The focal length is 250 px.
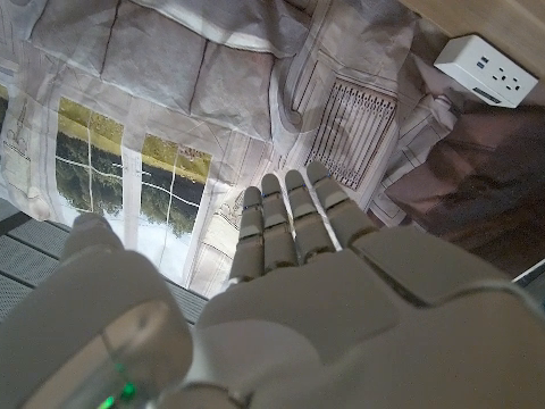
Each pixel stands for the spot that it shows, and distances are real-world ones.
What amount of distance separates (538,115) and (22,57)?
1.070 m

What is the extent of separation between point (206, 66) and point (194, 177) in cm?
21.8

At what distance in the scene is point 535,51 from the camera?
391 mm

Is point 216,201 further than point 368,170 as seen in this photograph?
Yes

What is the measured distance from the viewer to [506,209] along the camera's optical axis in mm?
589

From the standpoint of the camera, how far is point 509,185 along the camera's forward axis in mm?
580

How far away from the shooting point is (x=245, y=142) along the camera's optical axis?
1.921 ft

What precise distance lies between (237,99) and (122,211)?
394mm

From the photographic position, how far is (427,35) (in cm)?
50.1

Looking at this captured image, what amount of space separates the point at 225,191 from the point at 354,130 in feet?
1.044

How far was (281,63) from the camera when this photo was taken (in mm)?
509

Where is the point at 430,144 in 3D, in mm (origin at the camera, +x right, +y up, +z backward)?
(328, 114, -552)

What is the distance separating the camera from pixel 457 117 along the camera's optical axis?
558mm

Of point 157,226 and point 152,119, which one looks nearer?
point 152,119

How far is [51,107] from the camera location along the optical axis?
52.2cm

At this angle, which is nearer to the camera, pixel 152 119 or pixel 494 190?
pixel 152 119

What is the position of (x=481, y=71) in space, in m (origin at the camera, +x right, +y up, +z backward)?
(0.348, 0.205, -0.450)

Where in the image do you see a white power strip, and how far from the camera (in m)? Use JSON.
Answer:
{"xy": [483, 68], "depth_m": 0.447}

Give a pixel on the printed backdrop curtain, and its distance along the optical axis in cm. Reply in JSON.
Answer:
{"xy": [128, 126], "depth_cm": 51.7}
